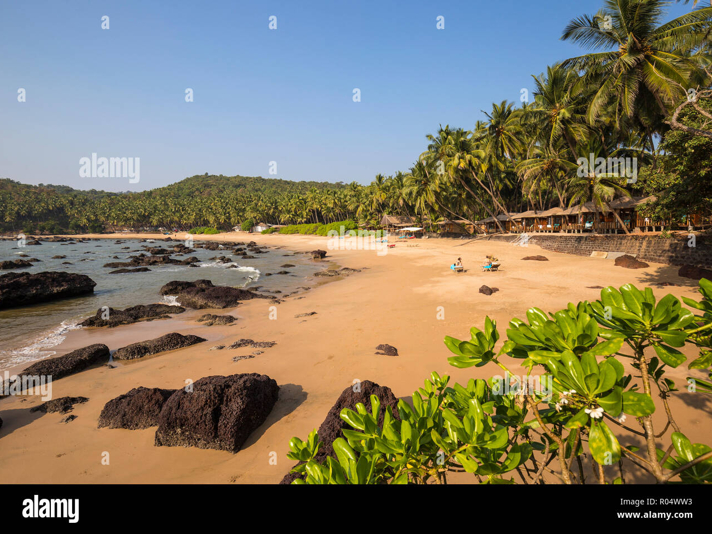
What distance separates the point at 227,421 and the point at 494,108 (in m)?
39.5

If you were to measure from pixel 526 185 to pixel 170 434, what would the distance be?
112 feet

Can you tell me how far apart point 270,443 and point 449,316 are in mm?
8114

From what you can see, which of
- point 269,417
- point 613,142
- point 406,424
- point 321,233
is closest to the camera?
point 406,424

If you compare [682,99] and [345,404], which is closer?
[345,404]

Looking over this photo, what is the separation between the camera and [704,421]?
5.13 metres

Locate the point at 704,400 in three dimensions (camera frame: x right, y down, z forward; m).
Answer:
(6.28, 2.41, 5.64)

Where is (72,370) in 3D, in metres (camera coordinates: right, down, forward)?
(-8.06, 2.95, 9.03)

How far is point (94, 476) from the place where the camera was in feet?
16.7

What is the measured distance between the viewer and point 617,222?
983 inches

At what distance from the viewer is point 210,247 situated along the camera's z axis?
190 ft

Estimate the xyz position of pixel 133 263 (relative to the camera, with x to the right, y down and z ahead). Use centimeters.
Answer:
(-2503, -36, 3557)

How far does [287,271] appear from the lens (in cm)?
2864

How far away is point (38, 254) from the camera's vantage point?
1961 inches

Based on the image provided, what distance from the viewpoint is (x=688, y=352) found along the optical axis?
7.71 metres

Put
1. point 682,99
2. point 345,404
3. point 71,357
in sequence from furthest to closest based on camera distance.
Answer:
point 682,99 > point 71,357 > point 345,404

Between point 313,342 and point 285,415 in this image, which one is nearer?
point 285,415

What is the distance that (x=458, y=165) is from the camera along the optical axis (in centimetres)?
3528

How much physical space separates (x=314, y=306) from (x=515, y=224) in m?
31.8

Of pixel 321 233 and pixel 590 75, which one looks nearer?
pixel 590 75

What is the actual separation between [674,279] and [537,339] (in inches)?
731

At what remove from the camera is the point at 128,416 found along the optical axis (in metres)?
6.30

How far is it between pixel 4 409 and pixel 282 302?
1040 cm
